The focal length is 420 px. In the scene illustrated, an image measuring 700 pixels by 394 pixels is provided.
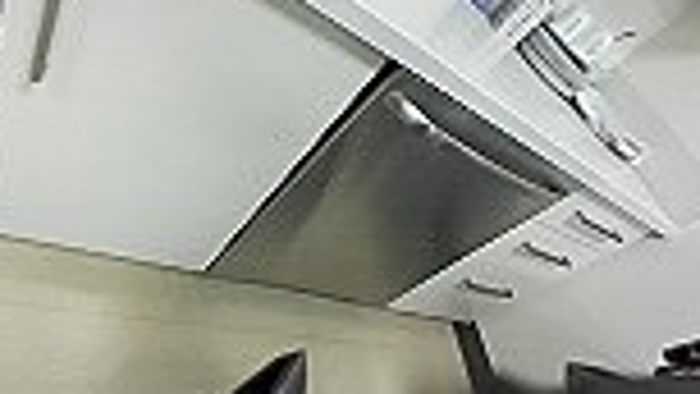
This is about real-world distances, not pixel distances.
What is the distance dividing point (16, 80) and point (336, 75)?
45.1 cm

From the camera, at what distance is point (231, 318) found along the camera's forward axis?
1.148 m

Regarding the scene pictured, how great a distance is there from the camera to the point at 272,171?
809mm

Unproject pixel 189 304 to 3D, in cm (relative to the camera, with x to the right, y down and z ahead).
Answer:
(-41.7, 28.1, 110.0)

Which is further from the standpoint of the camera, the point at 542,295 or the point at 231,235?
the point at 542,295

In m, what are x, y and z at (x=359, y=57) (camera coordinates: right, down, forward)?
(0.014, -0.210, 0.623)

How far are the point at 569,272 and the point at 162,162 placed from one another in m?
1.262

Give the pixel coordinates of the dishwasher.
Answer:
(400, 208)

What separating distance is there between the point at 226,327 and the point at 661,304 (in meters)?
1.219

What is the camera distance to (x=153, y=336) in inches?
39.35

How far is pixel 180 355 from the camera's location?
1.013 m

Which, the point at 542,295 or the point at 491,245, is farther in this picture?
the point at 542,295

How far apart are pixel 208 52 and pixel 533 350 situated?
138.2cm

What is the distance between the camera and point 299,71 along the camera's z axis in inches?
24.85

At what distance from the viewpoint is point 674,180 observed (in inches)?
47.87

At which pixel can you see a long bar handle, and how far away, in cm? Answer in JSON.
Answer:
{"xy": [459, 144], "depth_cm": 74.6}

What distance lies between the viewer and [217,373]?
3.407 ft

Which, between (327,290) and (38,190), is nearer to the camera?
(38,190)

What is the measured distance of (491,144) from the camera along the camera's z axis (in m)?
0.784
